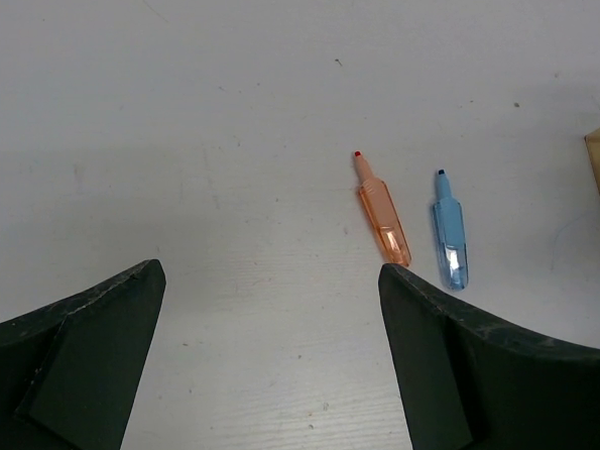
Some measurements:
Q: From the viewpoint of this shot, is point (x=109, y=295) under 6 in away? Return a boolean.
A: True
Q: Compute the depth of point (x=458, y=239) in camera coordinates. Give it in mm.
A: The depth is 375 mm.
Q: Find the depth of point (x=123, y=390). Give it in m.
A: About 0.11 m.
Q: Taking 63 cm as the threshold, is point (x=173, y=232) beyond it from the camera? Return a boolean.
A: False
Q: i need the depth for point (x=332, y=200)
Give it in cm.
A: I'd estimate 37 cm.
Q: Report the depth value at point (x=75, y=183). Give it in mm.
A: I'd estimate 327 mm.
